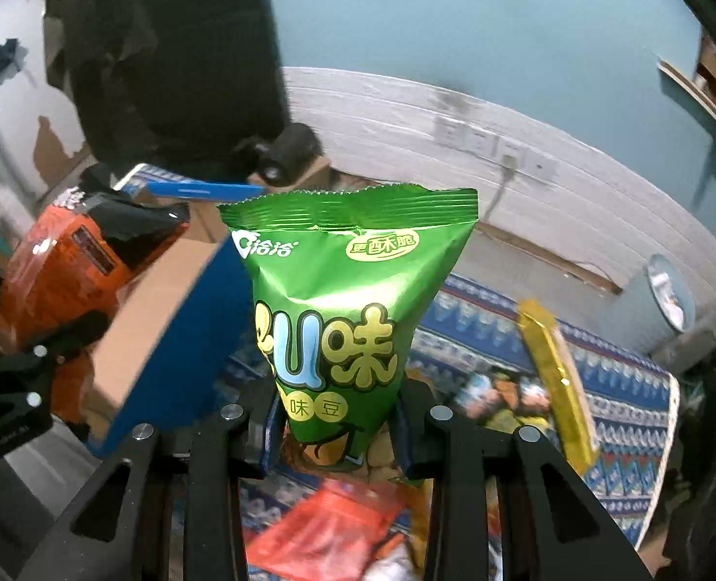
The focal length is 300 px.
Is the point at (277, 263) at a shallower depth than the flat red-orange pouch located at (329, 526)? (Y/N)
Y.
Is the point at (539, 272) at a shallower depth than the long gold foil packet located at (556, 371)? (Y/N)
N.
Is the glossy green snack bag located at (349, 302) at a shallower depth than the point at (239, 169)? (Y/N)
Y.
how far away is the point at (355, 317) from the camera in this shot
Somewhere near 0.068 metres.
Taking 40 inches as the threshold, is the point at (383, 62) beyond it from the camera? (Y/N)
N.
